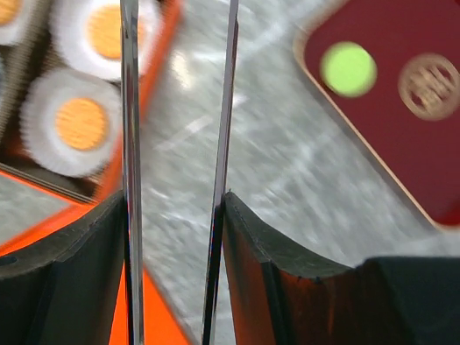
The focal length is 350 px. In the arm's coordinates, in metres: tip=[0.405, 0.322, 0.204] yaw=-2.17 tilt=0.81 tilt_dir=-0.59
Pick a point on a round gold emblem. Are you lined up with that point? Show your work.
Round gold emblem: at (429, 79)
Going straight down, the gripper lands at: (184, 161)
Offset right in the image ≈ 0.229 m
Offset up in the image ≈ 0.079 m
Image right, in the arm's axes = (cos(yaw), sin(yaw)) = (cos(-2.17), sin(-2.17)) = (-0.564, -0.826)
Image up, in the arm's axes = (-sin(yaw), cos(yaw)) = (0.826, -0.564)
Move = offset right × image right + offset up × image up = 0.229 × (-0.564, -0.826) + 0.079 × (0.826, -0.564) = (-0.064, -0.234) m
Goal = tip + move = (0.405, 0.322) + (-0.064, -0.234) = (0.341, 0.088) m
Length of the move = √((-0.064)² + (-0.234)²) = 0.243 m
Lined up (within 0.02 m)? 0.243 ≥ 0.02, so no
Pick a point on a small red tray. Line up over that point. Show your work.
Small red tray: at (402, 15)
Going straight down, the gripper lands at: (184, 161)
Offset right in the image ≈ 0.200 m
Offset up in the image ≈ 0.136 m
Image right, in the arm's axes = (cos(yaw), sin(yaw)) = (cos(-2.17), sin(-2.17)) = (-0.564, -0.826)
Image up, in the arm's axes = (-sin(yaw), cos(yaw)) = (0.826, -0.564)
Move = offset right × image right + offset up × image up = 0.200 × (-0.564, -0.826) + 0.136 × (0.826, -0.564) = (0.000, -0.242) m
Goal = tip + move = (0.405, 0.322) + (0.000, -0.242) = (0.405, 0.080) m
Length of the move = √(0.000² + (-0.242)²) = 0.242 m
Lined up to begin with (within 0.02 m)? 0.242 ≥ 0.02, so no
